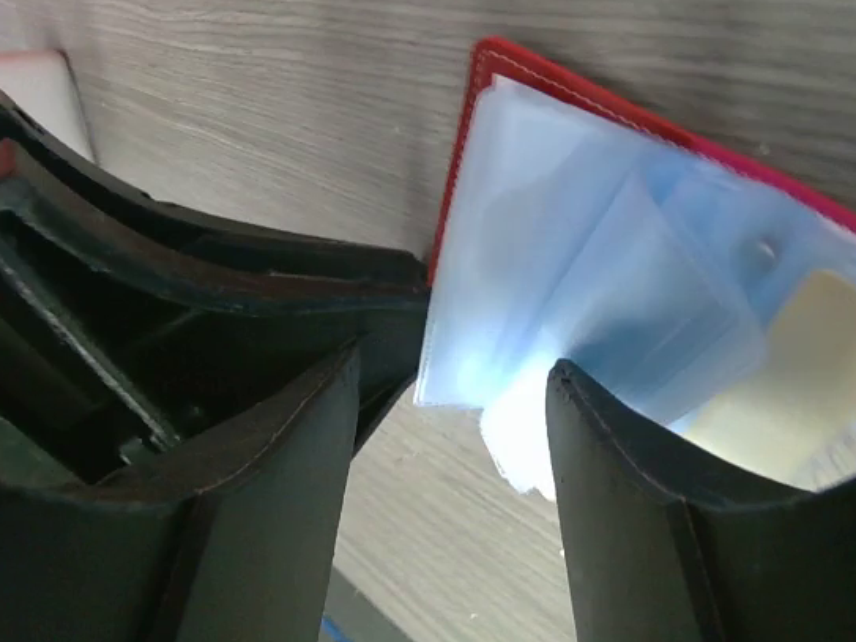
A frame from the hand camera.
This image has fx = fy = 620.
Question: The red cover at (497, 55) sideways from the fingers: how far?
Answer: Right by 1.2 cm

Question: Give the horizontal offset in the image from the fingertips to the gold card.
(a) right by 8.2 cm
(b) left by 8.2 cm
Answer: (a)

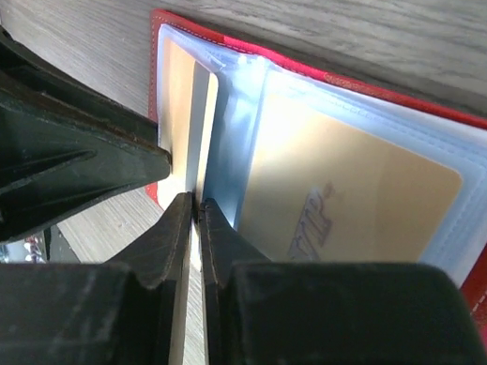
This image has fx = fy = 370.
Question: The tan card at (336, 193) sideways from the fingers: how far?
(a) left by 4.2 cm
(b) right by 4.2 cm
Answer: (b)

Question: Give the horizontal offset in the image from the fingertips to the red cover at (479, 287).
(a) right by 6.9 cm
(b) left by 6.9 cm
Answer: (a)

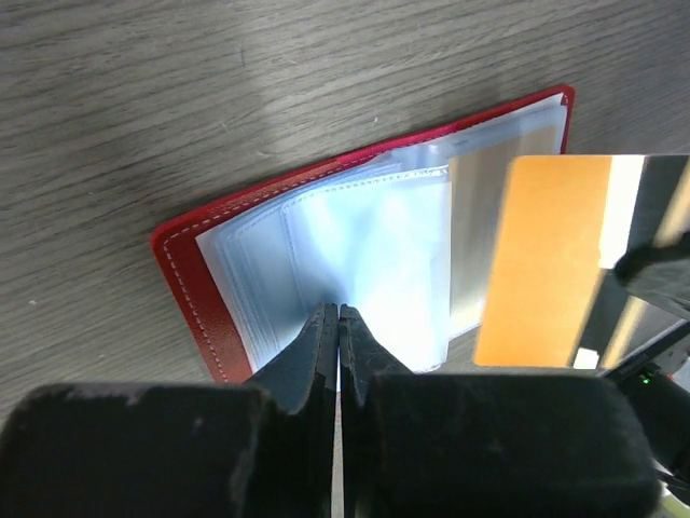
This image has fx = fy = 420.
Question: The red cover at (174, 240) sideways from the fingers: how far?
(a) left by 4.4 cm
(b) right by 4.4 cm
Answer: (a)

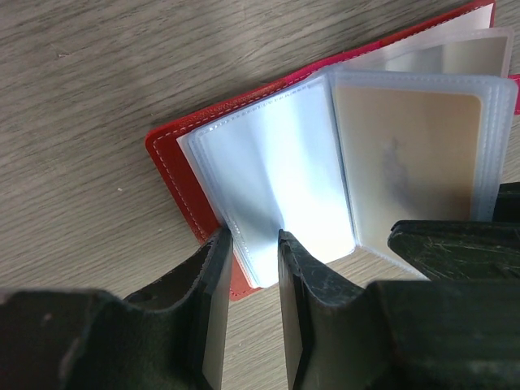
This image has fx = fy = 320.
Question: The red cover at (163, 148) sideways from the fingers: how far?
(a) left by 3.3 cm
(b) right by 3.3 cm
Answer: (a)

